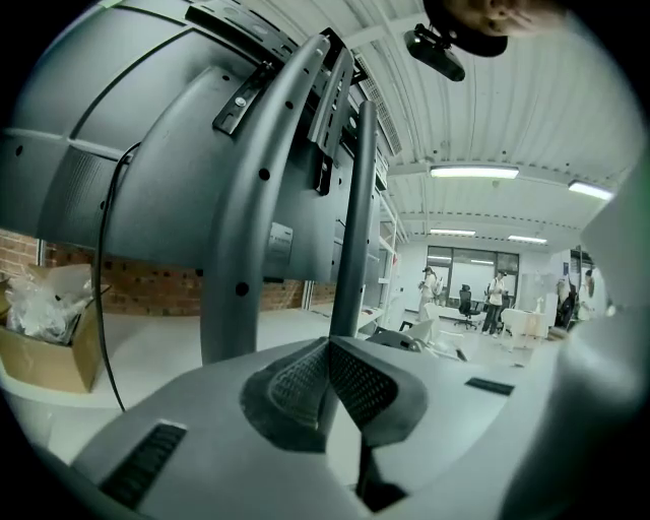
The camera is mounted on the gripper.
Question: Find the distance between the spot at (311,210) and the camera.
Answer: approx. 277 millimeters

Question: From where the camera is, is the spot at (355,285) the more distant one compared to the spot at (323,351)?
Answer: yes

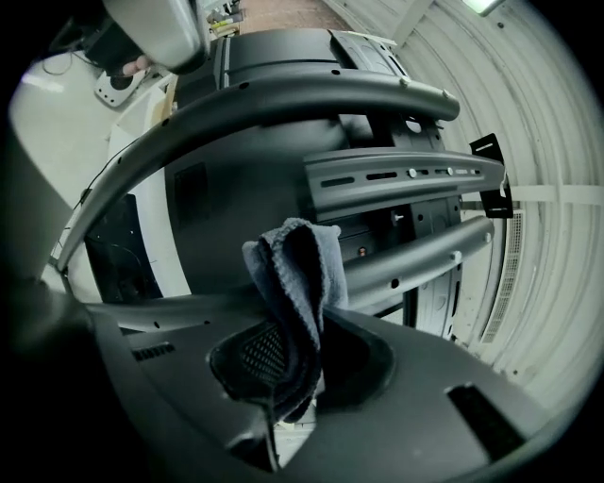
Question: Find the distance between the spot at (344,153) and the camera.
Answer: approx. 143 millimeters

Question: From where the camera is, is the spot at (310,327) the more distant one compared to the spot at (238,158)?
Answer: no

